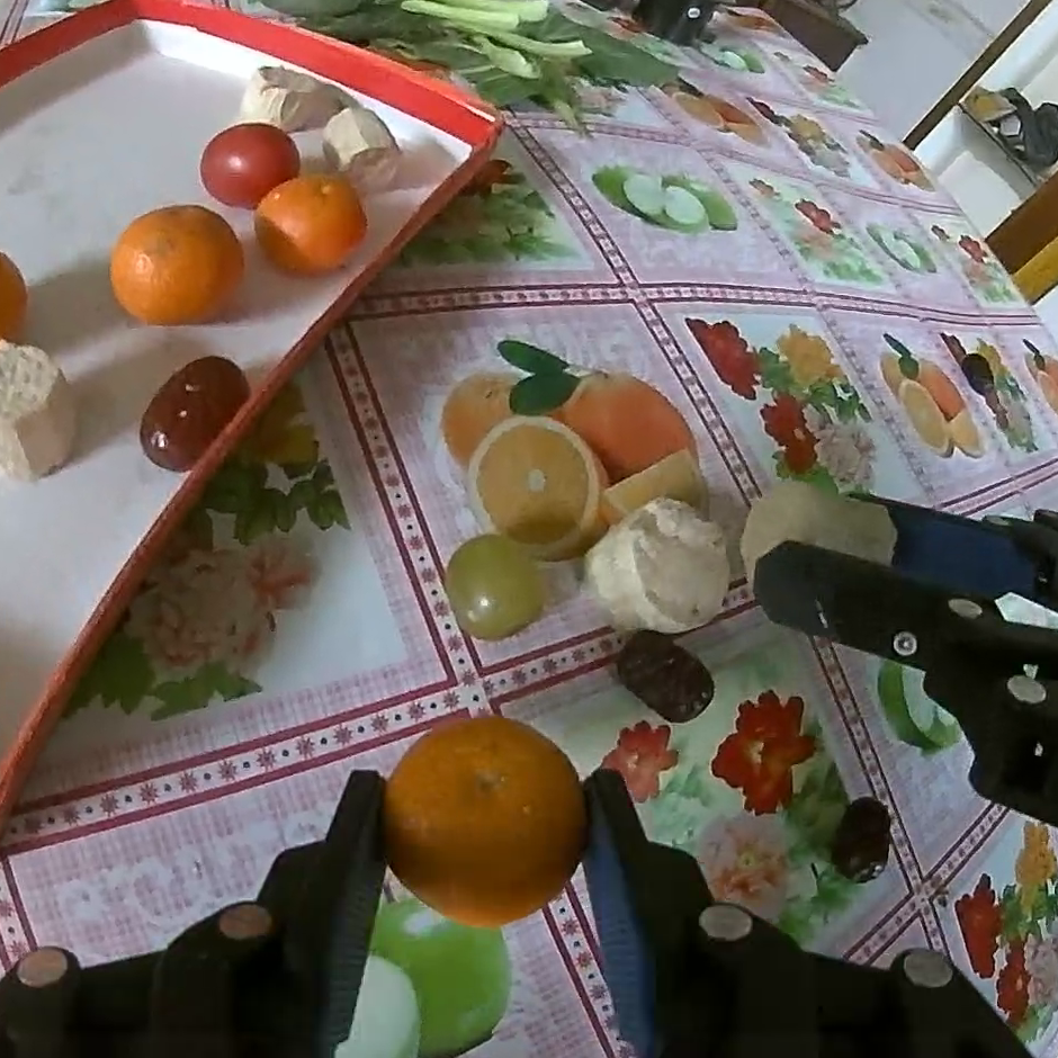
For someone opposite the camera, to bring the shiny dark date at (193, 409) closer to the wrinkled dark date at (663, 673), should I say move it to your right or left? left
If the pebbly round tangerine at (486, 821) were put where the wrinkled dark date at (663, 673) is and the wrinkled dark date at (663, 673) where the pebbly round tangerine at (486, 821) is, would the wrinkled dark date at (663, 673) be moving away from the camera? no
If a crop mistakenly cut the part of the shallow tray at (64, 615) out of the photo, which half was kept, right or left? right
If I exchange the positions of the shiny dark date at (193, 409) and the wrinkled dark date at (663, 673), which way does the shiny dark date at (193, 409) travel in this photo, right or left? right
